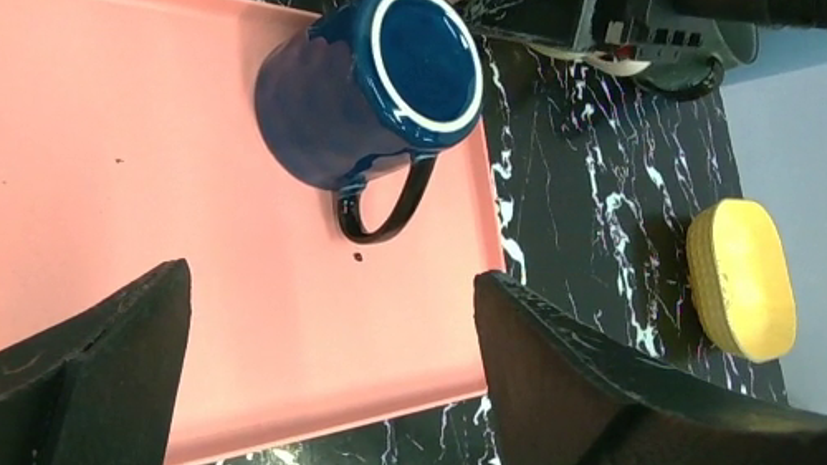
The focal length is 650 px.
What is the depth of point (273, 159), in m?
0.335
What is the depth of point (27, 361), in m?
0.087
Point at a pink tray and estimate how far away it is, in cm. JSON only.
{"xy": [101, 151], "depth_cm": 28.2}
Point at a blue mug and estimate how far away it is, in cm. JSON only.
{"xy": [372, 90], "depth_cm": 27.4}
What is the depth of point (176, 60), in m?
0.313
